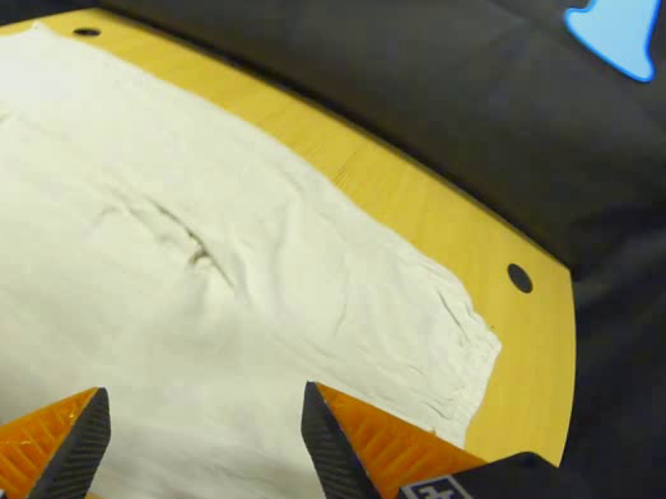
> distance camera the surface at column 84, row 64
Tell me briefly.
Looks like 0.458 m.
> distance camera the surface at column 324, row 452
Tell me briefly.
Looks like 0.125 m.
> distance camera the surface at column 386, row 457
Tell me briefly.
Looks like 0.106 m.
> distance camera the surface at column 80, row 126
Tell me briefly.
Looks like 0.372 m.
